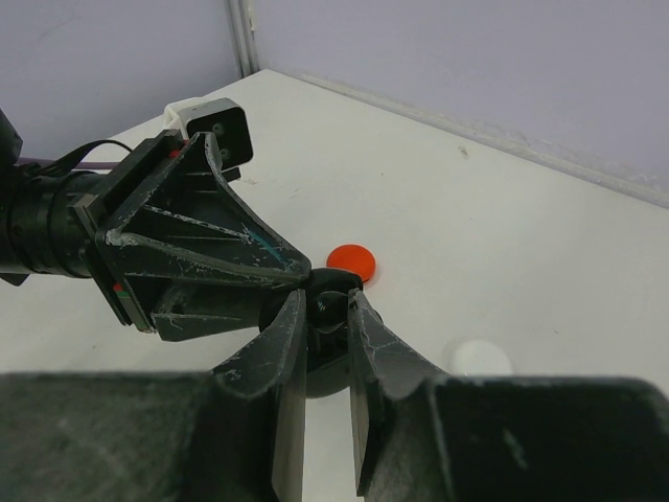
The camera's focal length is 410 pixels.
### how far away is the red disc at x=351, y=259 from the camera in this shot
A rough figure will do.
40cm

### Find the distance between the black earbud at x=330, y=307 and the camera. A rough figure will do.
17cm

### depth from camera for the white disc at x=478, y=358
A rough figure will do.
32cm

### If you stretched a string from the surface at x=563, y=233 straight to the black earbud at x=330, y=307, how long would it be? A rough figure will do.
38cm

